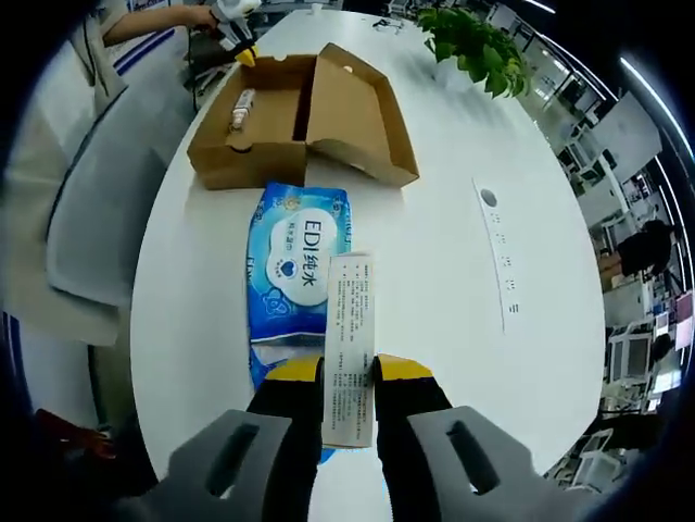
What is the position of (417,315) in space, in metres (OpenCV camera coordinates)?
(0.089, 0.076, 0.278)

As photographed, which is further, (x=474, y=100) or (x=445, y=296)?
(x=474, y=100)

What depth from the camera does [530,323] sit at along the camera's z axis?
0.993 ft

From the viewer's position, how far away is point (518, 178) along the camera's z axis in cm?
42.5

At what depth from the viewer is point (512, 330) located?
0.960 ft

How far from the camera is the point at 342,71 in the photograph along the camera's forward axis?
13.82 inches

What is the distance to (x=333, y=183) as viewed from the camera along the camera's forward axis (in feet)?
1.06

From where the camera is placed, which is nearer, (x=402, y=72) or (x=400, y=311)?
(x=400, y=311)

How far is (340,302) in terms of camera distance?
13.3 centimetres

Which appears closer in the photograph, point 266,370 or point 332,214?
point 266,370

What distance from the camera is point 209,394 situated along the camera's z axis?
202mm

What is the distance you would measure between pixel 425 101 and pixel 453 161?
0.21 meters

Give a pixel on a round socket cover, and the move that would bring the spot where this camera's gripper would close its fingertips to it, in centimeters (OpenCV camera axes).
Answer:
(488, 199), offset (25.7, -16.6, 24.4)

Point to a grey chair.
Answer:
[103,207]

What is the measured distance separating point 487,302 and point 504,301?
0.04 m

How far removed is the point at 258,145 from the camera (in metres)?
0.22

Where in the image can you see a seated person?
[119, 33]

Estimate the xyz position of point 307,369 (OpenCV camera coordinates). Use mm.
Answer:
(-19, 52, 96)

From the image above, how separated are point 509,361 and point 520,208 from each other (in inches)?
12.60

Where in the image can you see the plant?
(478,44)

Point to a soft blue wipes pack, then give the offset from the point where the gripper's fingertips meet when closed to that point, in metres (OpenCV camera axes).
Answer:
(291, 272), offset (-0.071, -0.039, 0.108)

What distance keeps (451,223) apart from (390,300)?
0.538 feet
